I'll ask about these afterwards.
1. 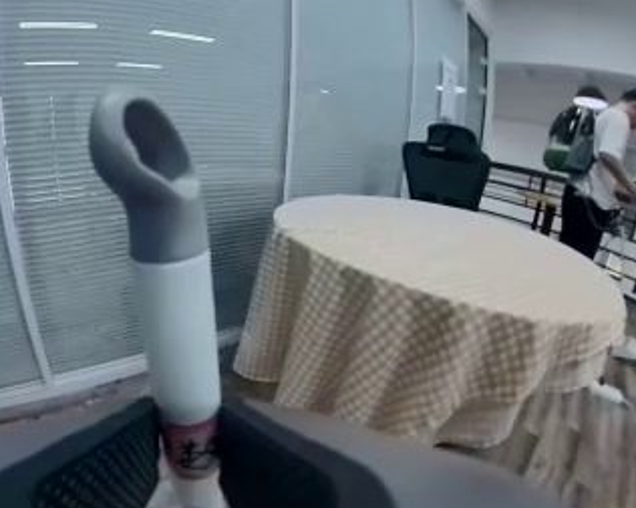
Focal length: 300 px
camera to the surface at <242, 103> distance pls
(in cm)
106.1 cm
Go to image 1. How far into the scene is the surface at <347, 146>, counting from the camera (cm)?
159.6 cm
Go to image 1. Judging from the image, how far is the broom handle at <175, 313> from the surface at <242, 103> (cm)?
116.7 cm
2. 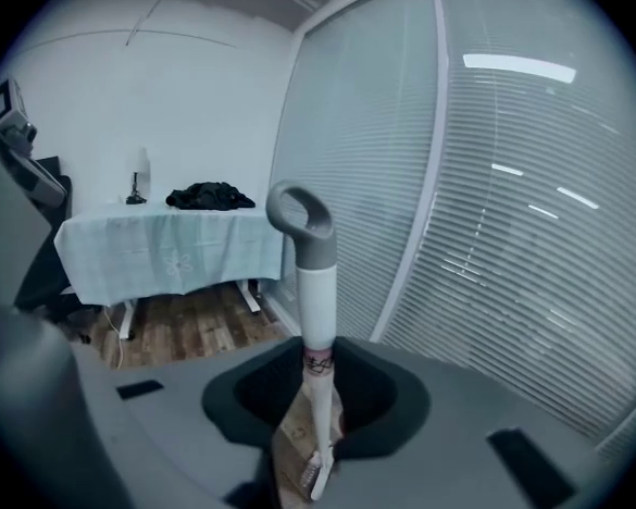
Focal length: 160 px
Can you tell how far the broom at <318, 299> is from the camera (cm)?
8.9 cm
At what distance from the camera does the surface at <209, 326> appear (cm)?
95.5 cm
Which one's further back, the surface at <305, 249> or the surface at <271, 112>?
The surface at <271, 112>
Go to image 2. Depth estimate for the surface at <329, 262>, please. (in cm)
8.6 cm
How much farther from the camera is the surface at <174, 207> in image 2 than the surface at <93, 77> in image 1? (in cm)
10.2 cm
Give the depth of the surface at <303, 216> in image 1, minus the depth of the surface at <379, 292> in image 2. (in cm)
28.0 cm
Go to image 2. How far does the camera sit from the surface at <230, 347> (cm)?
86.5 cm
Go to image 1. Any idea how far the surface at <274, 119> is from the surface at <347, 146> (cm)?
51.0 cm
